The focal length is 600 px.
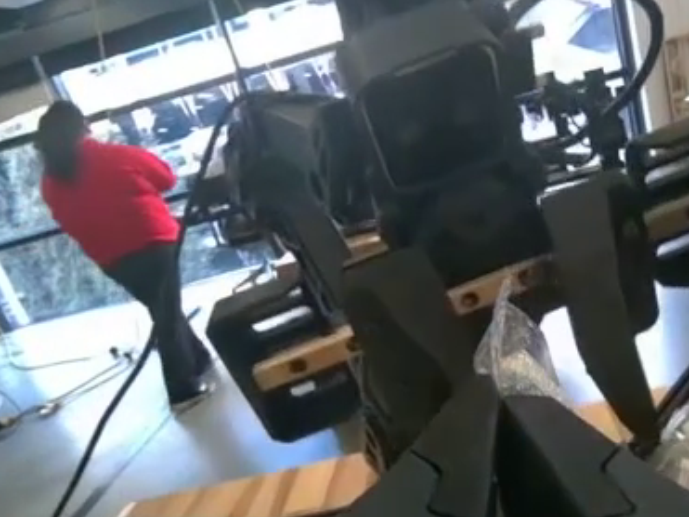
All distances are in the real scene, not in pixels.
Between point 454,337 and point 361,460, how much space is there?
539mm

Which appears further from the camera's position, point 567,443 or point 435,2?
point 435,2

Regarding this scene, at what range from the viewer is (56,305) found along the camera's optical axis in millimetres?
5159

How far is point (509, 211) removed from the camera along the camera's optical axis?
0.201 metres

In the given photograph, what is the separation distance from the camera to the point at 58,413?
12.788 ft

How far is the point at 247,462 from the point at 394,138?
2516 millimetres

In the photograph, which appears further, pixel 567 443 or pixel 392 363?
pixel 392 363

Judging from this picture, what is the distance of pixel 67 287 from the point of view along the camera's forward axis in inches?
200.68

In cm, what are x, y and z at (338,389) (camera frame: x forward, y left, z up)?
(21.7, 0.1, -4.7)

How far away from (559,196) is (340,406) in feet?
0.351

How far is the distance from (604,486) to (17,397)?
184.50 inches

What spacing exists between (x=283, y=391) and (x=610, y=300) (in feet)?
0.372

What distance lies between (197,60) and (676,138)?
464.4cm

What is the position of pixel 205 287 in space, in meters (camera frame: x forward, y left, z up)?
(4.601, 0.990, -0.217)

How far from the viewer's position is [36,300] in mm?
5171

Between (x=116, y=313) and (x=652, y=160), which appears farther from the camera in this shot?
(x=116, y=313)

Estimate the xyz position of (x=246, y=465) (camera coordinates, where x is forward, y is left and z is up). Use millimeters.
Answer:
(2489, 391, -842)

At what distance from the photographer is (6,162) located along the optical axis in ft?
16.087

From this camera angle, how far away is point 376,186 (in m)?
0.211

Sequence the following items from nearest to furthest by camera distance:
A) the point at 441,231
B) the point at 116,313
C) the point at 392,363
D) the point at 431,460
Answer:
the point at 431,460 → the point at 392,363 → the point at 441,231 → the point at 116,313

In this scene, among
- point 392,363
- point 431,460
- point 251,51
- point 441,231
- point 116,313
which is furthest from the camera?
point 116,313

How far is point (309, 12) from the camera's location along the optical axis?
428.6 centimetres

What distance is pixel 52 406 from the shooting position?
12.950 ft
